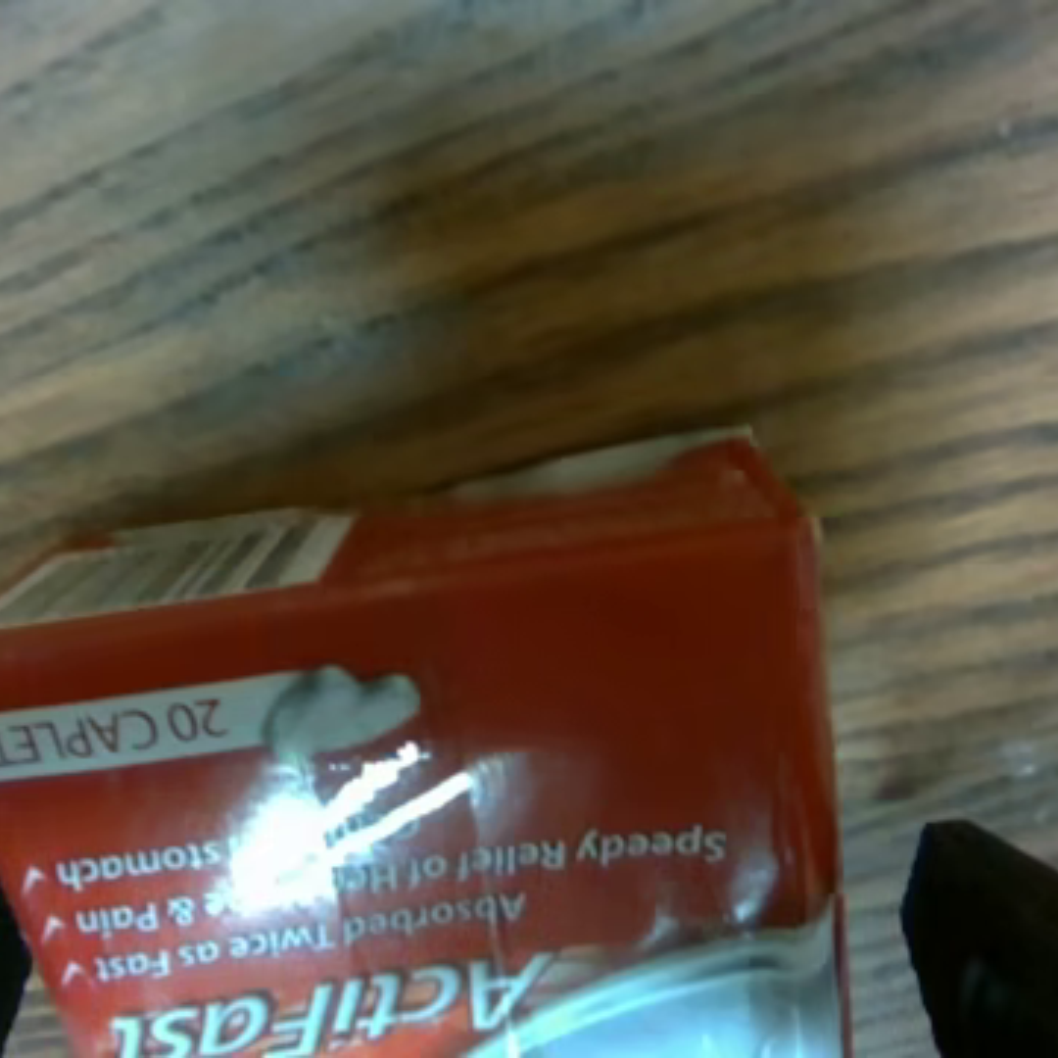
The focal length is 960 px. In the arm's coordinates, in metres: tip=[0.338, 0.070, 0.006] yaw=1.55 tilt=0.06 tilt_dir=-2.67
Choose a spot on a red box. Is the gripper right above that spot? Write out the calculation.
Red box: at (392, 759)
Where the gripper would land: (456, 875)
Error right in the picture ≈ -0.004 m
Error up in the picture ≈ 0.024 m
Picture right, in the arm's axes = (cos(yaw), sin(yaw)) = (cos(1.55), sin(1.55)) = (0.021, 1.000)
Picture up, in the arm's axes = (-sin(yaw), cos(yaw)) = (-1.000, 0.021)
Move = error right × picture right + error up × picture up = -0.004 × (0.021, 1.000) + 0.024 × (-1.000, 0.021) = (-0.024, -0.003) m
Target = tip + move = (0.338, 0.070) + (-0.024, -0.003) = (0.314, 0.067) m
Length of the move = √((-0.024)² + (-0.003)²) = 0.024 m
Lined up (within 0.02 m)? 0.024 ≥ 0.02, so no
